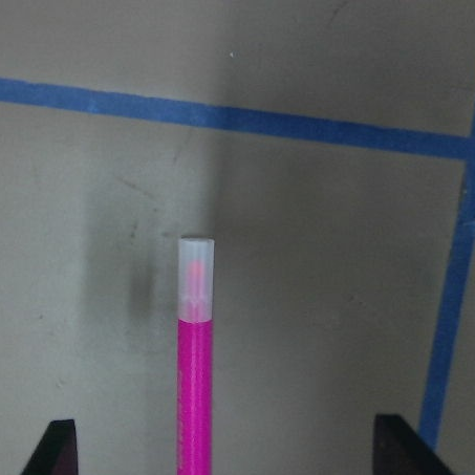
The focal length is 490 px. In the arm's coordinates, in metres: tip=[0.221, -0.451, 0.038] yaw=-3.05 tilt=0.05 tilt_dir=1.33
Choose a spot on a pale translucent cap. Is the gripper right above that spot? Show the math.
Pale translucent cap: pixel (196, 251)
Spot straight below the gripper: (215, 370)
Offset right in the picture ≈ -0.007 m
Offset up in the picture ≈ 0.053 m
Picture right, in the arm's axes = (cos(yaw), sin(yaw)) = (cos(-3.05), sin(-3.05)) = (-0.996, -0.091)
Picture up, in the arm's axes = (-sin(yaw), cos(yaw)) = (0.091, -0.996)
Move = offset right × picture right + offset up × picture up = -0.007 × (-0.996, -0.091) + 0.053 × (0.091, -0.996) = (0.012, -0.052) m
New position = tip + move = (0.221, -0.451) + (0.012, -0.052) = (0.233, -0.503) m
Distance to move = √(0.012² + (-0.052)²) = 0.053 m
Lined up (within 0.02 m)? 0.053 ≥ 0.02, so no
